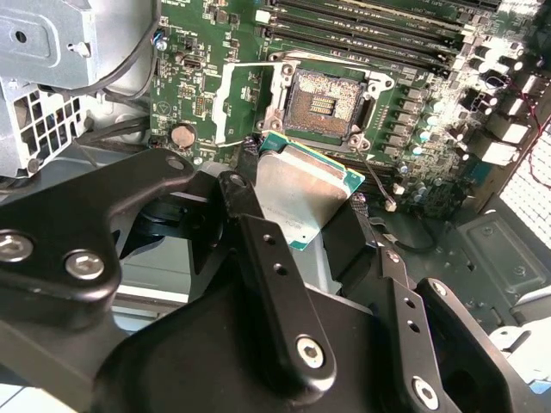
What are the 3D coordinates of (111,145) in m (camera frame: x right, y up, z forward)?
(-0.157, 0.057, 0.325)

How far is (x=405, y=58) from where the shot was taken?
263 mm

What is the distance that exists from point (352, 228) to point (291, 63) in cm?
17.6

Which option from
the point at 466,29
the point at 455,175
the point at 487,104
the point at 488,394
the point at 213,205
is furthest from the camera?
the point at 455,175

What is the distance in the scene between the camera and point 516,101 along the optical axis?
0.27 metres

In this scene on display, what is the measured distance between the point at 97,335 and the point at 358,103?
0.27 meters

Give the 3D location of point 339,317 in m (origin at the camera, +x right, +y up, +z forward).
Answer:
(0.017, -0.029, 0.086)

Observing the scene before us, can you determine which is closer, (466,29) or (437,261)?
(466,29)

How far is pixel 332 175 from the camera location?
14.1 cm

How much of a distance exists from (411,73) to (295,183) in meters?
0.19

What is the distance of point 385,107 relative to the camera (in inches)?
11.27

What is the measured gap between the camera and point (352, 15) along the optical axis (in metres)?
0.25

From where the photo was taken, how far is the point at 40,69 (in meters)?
0.19

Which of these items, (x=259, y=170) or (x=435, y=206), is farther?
(x=435, y=206)

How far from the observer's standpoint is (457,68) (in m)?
0.27

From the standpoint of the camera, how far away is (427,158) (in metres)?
0.31

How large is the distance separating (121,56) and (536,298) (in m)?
0.35

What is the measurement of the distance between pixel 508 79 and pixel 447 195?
0.374 feet

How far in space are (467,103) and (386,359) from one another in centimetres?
27.5

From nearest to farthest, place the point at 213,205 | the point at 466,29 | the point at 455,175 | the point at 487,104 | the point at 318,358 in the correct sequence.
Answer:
the point at 318,358
the point at 213,205
the point at 466,29
the point at 487,104
the point at 455,175

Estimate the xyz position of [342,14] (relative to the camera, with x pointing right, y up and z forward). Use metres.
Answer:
(0.049, 0.139, 0.246)

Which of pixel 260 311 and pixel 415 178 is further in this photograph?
pixel 415 178

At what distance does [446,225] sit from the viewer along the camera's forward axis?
32.9 cm
